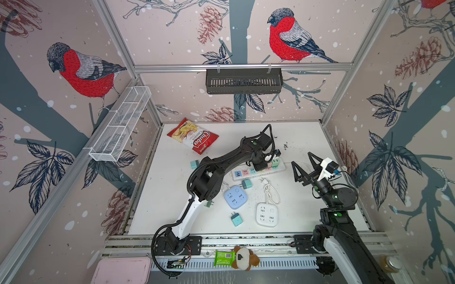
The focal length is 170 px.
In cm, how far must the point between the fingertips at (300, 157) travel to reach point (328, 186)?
14.3
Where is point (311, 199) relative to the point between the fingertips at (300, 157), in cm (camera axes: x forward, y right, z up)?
-0.2, 4.5, -17.0
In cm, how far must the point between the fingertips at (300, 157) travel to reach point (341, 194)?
19.3
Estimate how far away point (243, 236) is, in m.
0.781
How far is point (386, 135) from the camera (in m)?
0.728
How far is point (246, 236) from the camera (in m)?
0.778
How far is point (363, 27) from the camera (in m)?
0.812
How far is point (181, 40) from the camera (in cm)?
87.1
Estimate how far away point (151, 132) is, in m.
1.199
